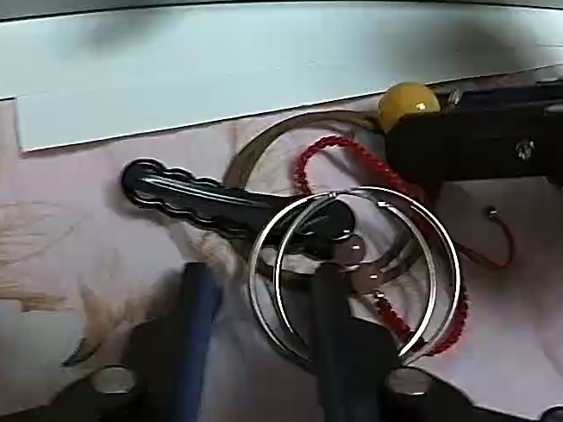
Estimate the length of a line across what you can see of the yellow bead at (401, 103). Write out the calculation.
Physical size ≈ 1.7 cm
Edge pixels: (377, 113), (433, 91)
Apparent size = √((433 − 377)² + (113 − 91)²) = 60 px
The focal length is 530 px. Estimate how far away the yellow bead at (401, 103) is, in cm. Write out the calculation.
Distance = focal length × physical size / apparent size = 530 × 1.7 / 60 = 15.0 cm
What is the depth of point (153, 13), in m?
0.168
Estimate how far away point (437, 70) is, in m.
0.181
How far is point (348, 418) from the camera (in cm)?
7.2
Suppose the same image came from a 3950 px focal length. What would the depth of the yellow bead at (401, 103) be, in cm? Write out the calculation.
Distance = focal length × physical size / apparent size = 3950 × 1.7 / 60 = 111.9 cm
